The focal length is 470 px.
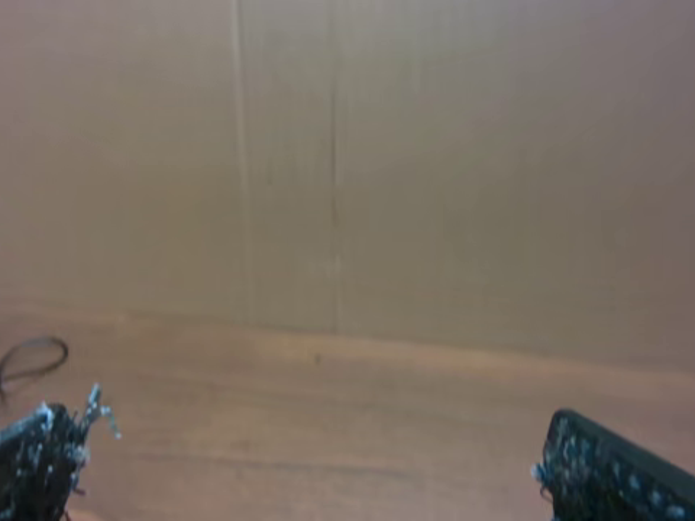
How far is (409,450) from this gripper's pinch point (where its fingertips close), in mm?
438

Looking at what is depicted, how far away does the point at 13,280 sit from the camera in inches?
33.62

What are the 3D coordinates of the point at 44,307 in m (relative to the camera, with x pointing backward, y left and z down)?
(-0.842, 0.569, 0.088)

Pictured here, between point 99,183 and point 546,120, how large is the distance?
0.67 meters

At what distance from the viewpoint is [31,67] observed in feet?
2.31

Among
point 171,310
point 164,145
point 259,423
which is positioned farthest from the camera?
point 171,310

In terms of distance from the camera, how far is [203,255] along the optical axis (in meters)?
0.74

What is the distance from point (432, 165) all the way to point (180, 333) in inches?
18.28

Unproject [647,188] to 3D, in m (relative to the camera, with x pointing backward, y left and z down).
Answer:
(-0.574, -0.355, -0.085)

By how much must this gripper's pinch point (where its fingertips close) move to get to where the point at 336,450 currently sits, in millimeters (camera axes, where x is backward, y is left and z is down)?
(-400, 6, 166)

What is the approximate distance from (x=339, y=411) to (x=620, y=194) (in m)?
0.43

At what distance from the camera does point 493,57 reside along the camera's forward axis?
56.2 centimetres

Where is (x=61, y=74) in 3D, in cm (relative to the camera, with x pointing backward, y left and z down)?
(-69.8, 44.5, -29.0)

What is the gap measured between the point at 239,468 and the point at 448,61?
51.9 cm

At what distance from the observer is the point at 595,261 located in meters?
0.61

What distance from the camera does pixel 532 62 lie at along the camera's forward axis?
0.56 metres

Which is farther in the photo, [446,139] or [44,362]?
[44,362]

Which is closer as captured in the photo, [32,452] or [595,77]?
[32,452]

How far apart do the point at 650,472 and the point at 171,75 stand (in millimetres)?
725

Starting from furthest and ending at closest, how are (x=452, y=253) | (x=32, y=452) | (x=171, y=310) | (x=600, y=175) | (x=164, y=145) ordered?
(x=171, y=310) → (x=164, y=145) → (x=452, y=253) → (x=600, y=175) → (x=32, y=452)

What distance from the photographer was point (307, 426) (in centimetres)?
53.1

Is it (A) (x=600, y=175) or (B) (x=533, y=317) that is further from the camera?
(B) (x=533, y=317)

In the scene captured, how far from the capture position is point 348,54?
0.60 m

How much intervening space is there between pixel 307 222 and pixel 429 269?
7.36 inches

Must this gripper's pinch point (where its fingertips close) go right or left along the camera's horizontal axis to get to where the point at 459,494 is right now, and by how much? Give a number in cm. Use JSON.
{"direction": "right", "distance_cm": 11.0}

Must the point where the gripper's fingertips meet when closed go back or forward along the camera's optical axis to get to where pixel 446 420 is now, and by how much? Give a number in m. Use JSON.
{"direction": "forward", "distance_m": 0.447}

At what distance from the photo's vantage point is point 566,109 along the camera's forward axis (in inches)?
22.20
